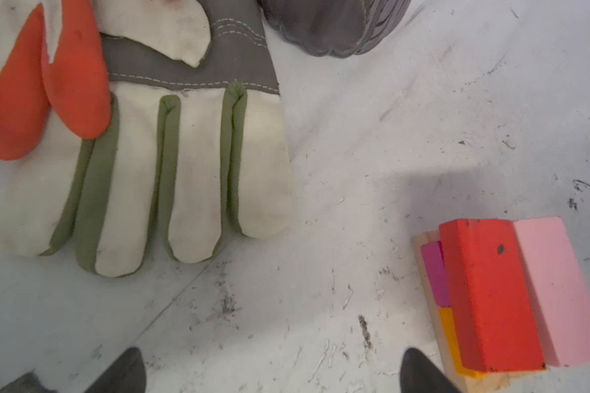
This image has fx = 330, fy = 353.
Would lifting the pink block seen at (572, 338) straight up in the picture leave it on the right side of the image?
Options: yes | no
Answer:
yes
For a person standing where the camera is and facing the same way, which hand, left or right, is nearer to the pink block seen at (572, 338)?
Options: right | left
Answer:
right
